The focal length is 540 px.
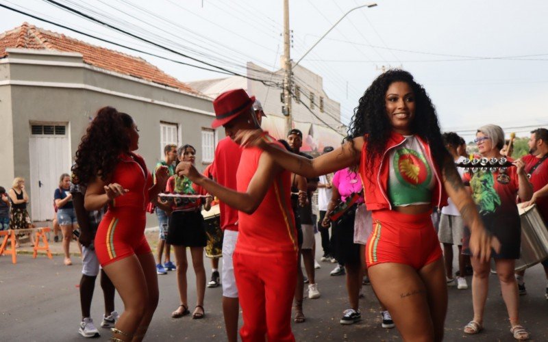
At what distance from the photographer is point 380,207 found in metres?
3.05

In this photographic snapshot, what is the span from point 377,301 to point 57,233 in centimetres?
1068

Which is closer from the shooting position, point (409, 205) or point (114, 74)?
point (409, 205)

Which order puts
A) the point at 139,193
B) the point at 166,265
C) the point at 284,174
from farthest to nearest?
the point at 166,265 → the point at 139,193 → the point at 284,174

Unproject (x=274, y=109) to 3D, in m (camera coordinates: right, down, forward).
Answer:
(0.02, -3.27, 28.66)

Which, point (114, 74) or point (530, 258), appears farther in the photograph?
point (114, 74)

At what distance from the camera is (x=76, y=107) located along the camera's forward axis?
50.4 ft

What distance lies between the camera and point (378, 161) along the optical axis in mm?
3078

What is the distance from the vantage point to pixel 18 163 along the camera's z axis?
575 inches

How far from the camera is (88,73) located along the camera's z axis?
15.8m

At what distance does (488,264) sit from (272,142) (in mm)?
3097

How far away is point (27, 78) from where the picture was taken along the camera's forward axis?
14.9 m

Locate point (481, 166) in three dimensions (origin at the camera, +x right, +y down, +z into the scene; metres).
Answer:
(2.05, -0.04, 5.36)

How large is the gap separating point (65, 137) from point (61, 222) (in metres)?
4.72

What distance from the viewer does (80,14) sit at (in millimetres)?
11102

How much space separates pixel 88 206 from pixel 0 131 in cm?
1215

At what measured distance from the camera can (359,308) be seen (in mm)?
6566

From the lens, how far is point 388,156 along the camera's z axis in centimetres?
309

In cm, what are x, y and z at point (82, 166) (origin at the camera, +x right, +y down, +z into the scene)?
(-146, -3, 413)

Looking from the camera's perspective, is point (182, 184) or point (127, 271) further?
point (182, 184)

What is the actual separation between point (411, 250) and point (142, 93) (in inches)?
636

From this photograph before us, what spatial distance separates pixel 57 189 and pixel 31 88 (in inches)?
173

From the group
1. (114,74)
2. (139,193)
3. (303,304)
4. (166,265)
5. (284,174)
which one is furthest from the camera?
(114,74)
